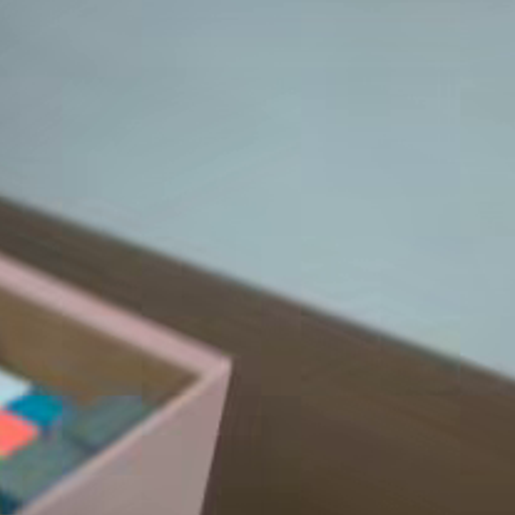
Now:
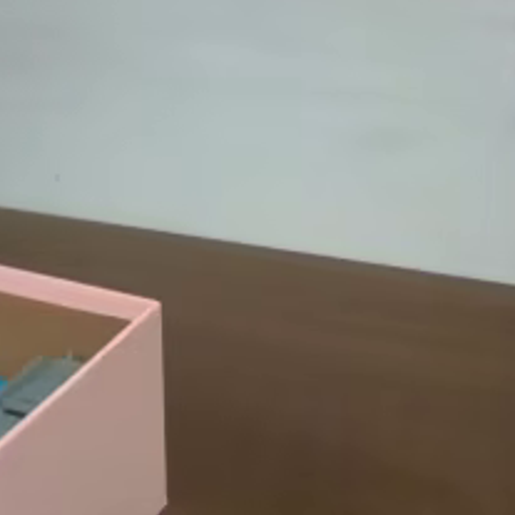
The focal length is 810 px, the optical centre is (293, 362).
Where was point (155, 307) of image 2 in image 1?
[226, 367]
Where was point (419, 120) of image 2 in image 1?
[489, 219]
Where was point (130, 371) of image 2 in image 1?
[196, 428]
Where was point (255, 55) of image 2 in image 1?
[345, 128]
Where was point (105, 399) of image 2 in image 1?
[167, 448]
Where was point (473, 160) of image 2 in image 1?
out of view
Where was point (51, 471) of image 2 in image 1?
[108, 509]
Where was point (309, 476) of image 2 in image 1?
out of view
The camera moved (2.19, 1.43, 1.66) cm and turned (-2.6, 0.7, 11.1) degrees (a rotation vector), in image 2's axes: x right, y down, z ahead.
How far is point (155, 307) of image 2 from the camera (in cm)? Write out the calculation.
In image 1: (226, 367)
Lens distortion: small
Without the rotation = (226, 367) rotated by (2.6, -0.7, -11.1) degrees = (215, 344)
Disparity in x = 215 - 155 = 60 px
Pixels from centre = 215 - 293 = -78 px
Depth = (focal length · move right - pixels from centre · move ahead) / disparity = (810 · 2.19 - (-78) · 1.66) / 60 = (1773.9 - (-129.48)) / 60 = 1903.38 / 60 = 31.7 cm
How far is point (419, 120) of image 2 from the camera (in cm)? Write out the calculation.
In image 1: (489, 219)
Lens distortion: small
Without the rotation = (489, 219) rotated by (2.6, -0.7, -11.1) degrees = (446, 147)
Disparity in x = 446 - 419 = 27 px
Pixels from centre = 446 - 293 = 153 px
Depth = (focal length · move right - pixels from centre · move ahead) / disparity = (810 · 2.19 - 153 · 1.66) / 27 = (1773.9 - 253.98) / 27 = 1519.92 / 27 = 56.3 cm
